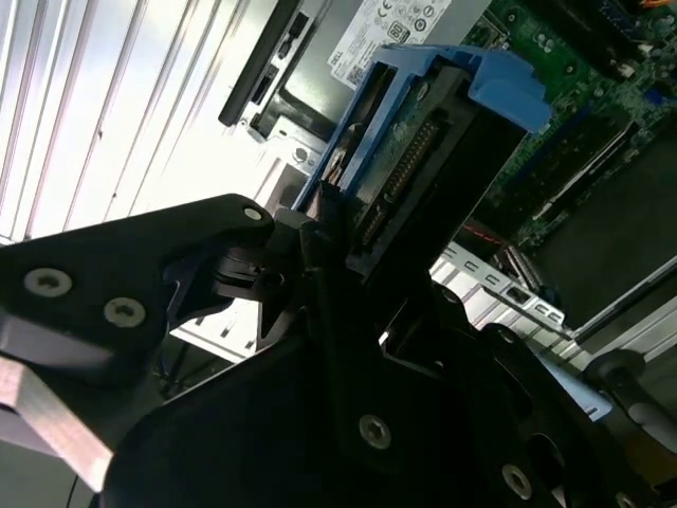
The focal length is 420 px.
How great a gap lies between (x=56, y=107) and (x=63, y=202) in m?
0.117

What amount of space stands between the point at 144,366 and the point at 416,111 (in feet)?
0.325

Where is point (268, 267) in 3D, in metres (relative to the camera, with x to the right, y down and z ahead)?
(-0.018, 0.004, 0.109)

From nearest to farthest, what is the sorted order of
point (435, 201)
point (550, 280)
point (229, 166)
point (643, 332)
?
1. point (435, 201)
2. point (550, 280)
3. point (229, 166)
4. point (643, 332)

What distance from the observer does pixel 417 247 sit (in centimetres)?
11.8

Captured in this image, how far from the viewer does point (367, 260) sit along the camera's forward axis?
0.400ft

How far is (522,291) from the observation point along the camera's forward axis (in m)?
0.330

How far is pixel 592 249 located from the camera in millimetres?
408

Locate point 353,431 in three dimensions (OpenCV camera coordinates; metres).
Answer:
(0.003, 0.027, 0.063)

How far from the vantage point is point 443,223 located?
115 millimetres

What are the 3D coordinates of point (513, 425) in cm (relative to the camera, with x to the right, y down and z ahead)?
(3.4, 3.3, 7.9)

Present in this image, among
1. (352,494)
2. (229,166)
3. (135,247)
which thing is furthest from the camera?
(229,166)

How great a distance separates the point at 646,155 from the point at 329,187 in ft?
1.335

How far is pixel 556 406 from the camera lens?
0.100 meters

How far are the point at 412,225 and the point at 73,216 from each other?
529 millimetres

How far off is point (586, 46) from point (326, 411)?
433 mm

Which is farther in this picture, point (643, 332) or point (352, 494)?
point (643, 332)

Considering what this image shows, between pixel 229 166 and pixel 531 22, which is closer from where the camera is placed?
pixel 531 22

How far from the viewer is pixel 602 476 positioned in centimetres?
8.2

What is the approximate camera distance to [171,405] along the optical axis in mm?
62

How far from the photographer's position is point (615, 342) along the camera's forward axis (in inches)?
23.16

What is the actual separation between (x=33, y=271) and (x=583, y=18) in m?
0.443

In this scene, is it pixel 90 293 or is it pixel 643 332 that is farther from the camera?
pixel 643 332
